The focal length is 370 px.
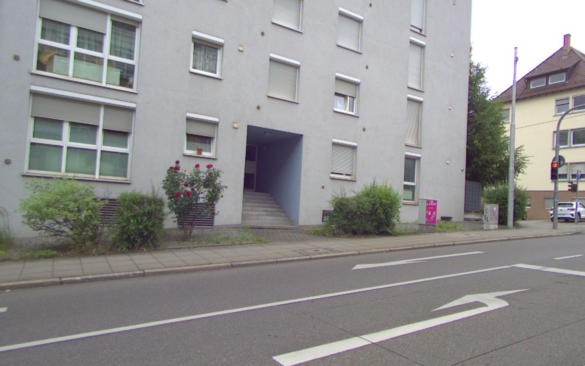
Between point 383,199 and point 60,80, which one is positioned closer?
point 60,80

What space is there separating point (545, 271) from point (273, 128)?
9920mm

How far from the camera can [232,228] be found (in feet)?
42.1

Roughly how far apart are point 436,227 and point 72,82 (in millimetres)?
13985

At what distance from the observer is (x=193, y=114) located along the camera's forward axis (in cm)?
1262

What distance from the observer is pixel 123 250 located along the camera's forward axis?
29.0 feet

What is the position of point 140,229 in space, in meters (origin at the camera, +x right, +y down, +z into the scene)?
(-3.87, 1.14, 9.30)

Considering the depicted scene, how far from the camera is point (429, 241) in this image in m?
12.0

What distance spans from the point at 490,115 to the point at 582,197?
1788 centimetres

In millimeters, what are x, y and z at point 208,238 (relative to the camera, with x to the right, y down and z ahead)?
(-2439, 1545, 10665)

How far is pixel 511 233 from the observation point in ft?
48.3

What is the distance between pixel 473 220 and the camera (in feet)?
65.2

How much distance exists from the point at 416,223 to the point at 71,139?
12.5 m

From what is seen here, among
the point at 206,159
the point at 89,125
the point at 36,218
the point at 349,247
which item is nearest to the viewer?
the point at 36,218

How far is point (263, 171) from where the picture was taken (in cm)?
1751

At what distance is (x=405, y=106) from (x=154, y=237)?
1373cm

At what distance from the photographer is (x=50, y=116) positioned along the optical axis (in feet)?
34.8

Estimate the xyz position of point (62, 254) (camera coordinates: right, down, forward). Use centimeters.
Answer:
(-516, 154, 819)

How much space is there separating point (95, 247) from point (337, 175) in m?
9.98

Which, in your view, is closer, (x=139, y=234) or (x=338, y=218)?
(x=139, y=234)

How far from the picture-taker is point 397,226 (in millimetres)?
14200

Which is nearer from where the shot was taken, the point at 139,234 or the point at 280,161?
the point at 139,234

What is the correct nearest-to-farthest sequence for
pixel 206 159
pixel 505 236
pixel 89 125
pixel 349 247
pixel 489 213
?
pixel 349 247, pixel 89 125, pixel 206 159, pixel 505 236, pixel 489 213
